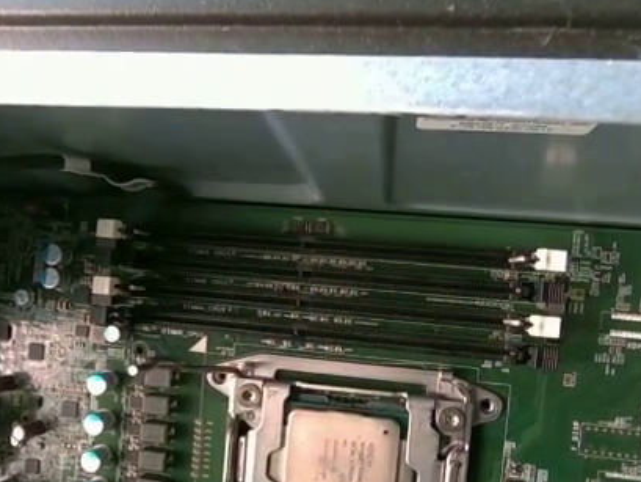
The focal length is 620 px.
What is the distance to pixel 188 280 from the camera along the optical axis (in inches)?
8.81

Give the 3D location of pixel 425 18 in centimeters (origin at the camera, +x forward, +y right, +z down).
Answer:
(7.2, 1.1, -2.5)

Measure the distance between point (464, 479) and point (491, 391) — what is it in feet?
0.100

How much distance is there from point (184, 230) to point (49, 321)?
0.211ft

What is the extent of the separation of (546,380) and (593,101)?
0.517ft

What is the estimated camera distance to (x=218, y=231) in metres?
0.225

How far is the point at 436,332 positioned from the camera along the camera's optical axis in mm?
212

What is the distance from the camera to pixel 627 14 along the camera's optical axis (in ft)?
0.229

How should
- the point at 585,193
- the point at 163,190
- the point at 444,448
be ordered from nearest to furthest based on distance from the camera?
the point at 585,193 → the point at 444,448 → the point at 163,190

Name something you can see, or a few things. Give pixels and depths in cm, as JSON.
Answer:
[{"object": "cpu cover", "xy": [248, 457], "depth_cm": 21.0}]

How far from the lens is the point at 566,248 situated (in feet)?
0.697

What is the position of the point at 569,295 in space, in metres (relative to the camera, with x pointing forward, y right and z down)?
(0.211, 0.082, 0.018)

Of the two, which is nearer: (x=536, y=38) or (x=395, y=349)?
(x=536, y=38)

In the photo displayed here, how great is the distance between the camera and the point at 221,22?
0.076 meters

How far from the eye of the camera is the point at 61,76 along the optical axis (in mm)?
78

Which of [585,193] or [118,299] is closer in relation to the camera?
[585,193]

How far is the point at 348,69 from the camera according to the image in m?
0.074

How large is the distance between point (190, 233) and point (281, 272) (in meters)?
0.037
